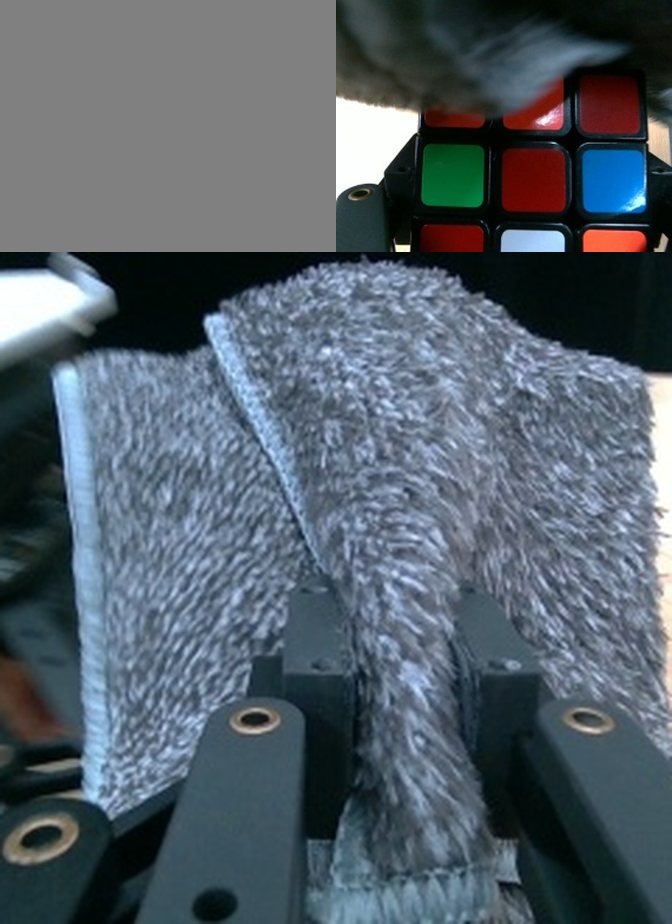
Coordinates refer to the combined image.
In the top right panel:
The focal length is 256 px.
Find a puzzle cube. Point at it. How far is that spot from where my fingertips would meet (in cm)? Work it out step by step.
Where the fingertips would meet: pixel (513, 155), depth ≈ 11.2 cm
Puzzle cube: pixel (534, 179), depth ≈ 7.0 cm
Forward = object depth − fingertip depth = 7.0 − 11.2 = -4.2 cm
Right of the fingertips ≈ 0.2 cm
Down from the fingertips ≈ 0.4 cm
Total distance = √(forward² + right² + down²) = √((-4.2)² + 0.2² + 0.4²) = 4.2 cm
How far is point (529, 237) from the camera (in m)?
0.067
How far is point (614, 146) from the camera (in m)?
0.071
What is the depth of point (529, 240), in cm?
6.7
